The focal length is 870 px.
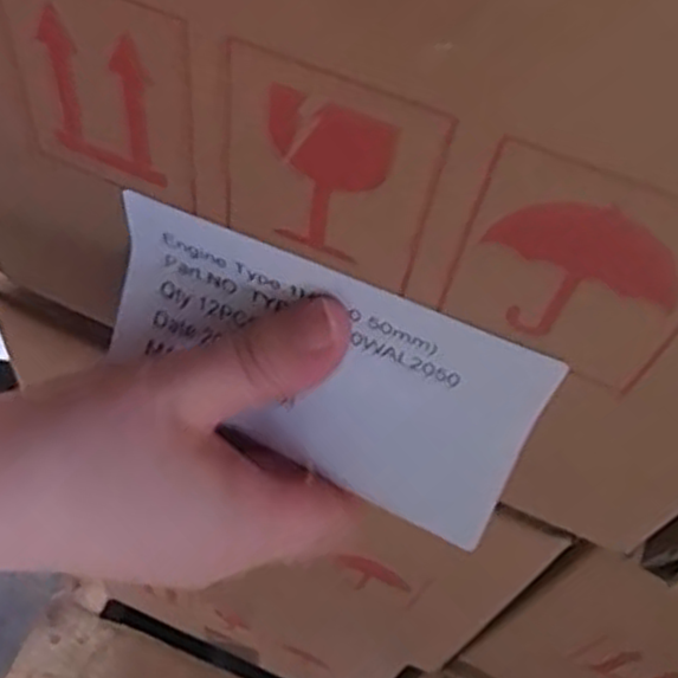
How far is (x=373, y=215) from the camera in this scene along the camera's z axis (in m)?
0.19

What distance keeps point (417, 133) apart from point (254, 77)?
0.114 feet

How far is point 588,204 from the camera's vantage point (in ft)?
0.55

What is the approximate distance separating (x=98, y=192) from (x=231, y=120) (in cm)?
6.0

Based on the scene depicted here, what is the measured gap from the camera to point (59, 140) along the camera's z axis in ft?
0.71

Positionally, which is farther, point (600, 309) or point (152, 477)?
point (152, 477)

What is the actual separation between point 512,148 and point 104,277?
14.6cm

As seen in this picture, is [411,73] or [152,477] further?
[152,477]

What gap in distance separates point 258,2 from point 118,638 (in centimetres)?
63.4

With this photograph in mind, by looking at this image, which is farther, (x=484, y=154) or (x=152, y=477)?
(x=152, y=477)

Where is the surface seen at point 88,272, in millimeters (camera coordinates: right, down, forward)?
(-79, -21, 268)

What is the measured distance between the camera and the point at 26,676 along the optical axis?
0.66m

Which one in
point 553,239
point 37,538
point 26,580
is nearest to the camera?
point 553,239

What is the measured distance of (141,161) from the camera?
21.0 cm

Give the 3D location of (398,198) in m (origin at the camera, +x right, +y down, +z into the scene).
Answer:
(0.012, -0.030, 0.184)

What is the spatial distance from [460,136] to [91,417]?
112mm

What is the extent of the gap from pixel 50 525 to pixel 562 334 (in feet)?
0.42

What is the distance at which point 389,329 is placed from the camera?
22.6 centimetres

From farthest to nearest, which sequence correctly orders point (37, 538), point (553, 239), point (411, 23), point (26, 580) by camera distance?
point (26, 580) → point (37, 538) → point (553, 239) → point (411, 23)

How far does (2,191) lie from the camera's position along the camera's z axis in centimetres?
25.2

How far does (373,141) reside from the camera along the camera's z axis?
174 mm

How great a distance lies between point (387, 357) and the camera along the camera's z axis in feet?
0.77

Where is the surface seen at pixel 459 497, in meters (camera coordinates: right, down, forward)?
(0.032, 0.043, 0.237)
